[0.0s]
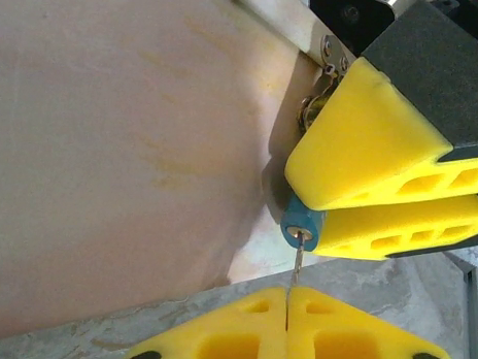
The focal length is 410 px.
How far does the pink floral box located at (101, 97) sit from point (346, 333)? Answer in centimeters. 6.3
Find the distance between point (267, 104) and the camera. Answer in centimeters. 11.8
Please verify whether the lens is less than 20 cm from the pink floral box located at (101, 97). yes
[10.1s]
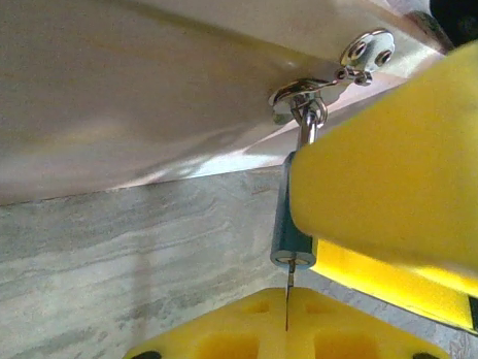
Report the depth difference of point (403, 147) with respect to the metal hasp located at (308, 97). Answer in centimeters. -3.7
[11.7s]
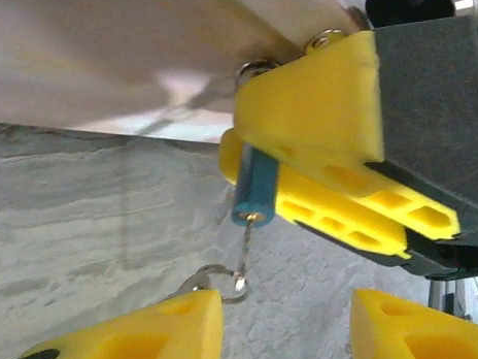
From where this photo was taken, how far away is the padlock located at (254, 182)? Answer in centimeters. 10.3
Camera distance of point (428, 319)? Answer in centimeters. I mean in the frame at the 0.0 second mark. 41.7
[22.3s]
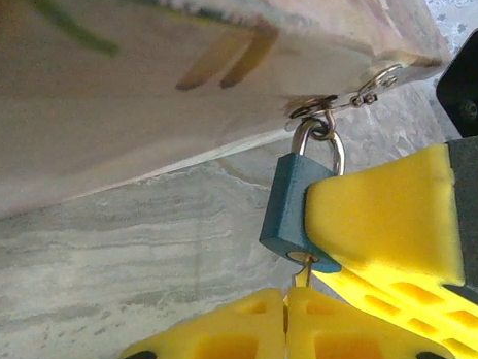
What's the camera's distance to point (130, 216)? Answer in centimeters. 12.6
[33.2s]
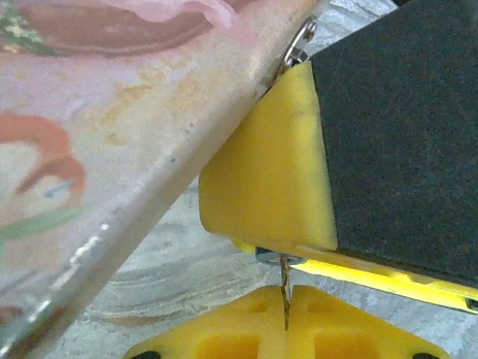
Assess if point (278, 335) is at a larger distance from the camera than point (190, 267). no
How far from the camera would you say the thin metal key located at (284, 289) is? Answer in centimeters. 8.9
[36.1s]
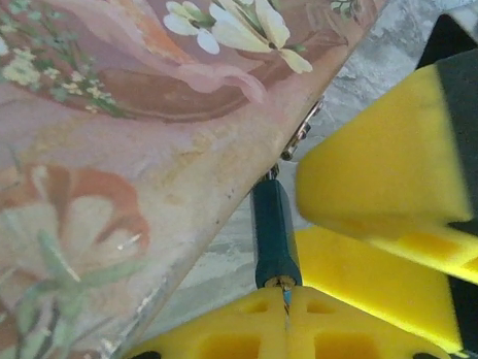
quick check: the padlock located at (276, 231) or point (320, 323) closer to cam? point (320, 323)
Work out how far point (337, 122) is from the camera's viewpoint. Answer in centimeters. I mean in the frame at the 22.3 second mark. 27.2
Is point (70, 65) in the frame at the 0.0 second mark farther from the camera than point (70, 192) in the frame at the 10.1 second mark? no
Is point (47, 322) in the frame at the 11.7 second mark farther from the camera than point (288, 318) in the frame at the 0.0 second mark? yes
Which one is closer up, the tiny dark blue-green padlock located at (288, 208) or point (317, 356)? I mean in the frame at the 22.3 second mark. point (317, 356)
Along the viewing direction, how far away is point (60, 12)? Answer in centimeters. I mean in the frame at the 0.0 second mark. 7.1
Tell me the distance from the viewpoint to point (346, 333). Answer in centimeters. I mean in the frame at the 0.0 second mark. 7.1
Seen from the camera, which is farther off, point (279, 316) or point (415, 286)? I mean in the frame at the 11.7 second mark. point (415, 286)
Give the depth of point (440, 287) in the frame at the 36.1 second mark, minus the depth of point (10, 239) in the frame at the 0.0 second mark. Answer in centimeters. 5.9
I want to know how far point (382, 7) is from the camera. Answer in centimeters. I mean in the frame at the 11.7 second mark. 16.6
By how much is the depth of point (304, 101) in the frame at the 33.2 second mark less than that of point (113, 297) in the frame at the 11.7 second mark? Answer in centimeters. 5.9
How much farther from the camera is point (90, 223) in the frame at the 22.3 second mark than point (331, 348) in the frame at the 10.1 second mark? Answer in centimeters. 4.3
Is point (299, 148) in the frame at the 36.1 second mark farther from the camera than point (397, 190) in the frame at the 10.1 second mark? yes
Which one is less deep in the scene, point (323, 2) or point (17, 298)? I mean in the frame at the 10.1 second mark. point (323, 2)
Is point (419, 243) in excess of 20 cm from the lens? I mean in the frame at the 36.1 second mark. no
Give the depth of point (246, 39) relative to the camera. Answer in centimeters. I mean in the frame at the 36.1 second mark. 8.4
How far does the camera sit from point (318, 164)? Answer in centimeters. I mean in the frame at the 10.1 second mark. 7.9
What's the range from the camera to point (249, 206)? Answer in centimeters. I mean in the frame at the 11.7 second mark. 10.2
